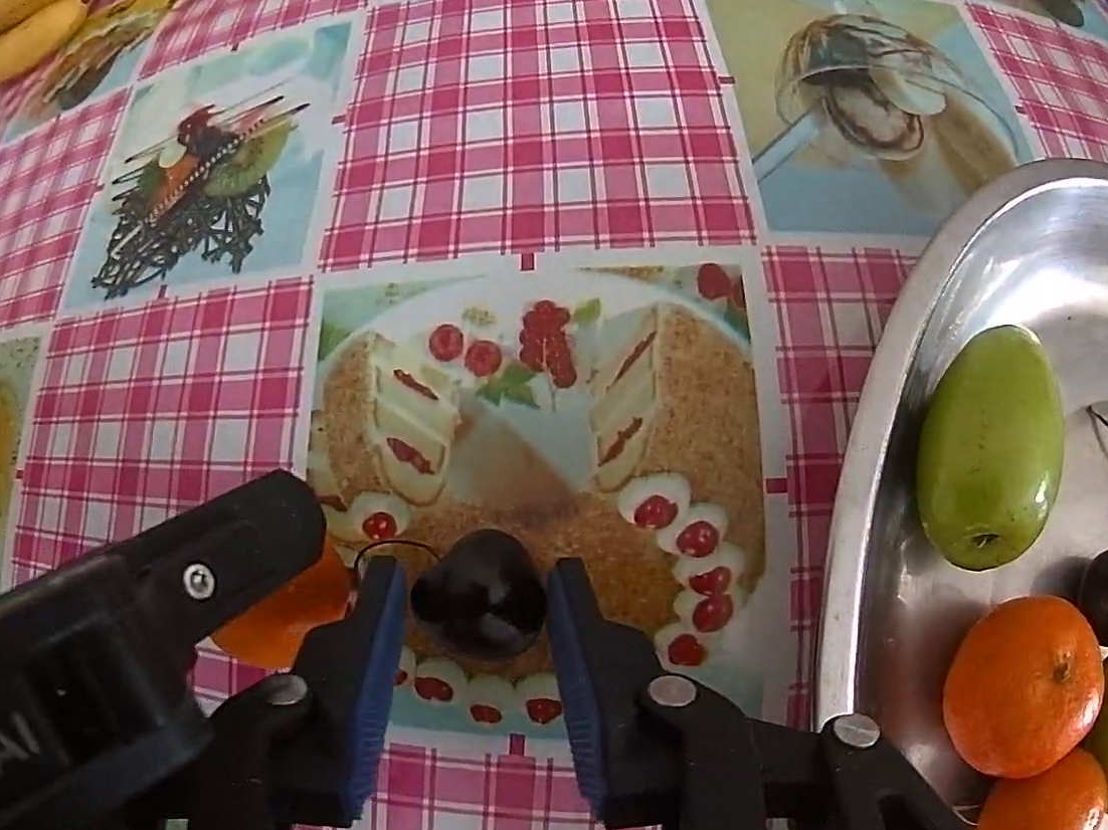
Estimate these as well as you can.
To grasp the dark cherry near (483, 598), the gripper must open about 1.0 inches.
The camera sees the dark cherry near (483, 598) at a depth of 4.7 inches.
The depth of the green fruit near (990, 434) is 3.6 inches.
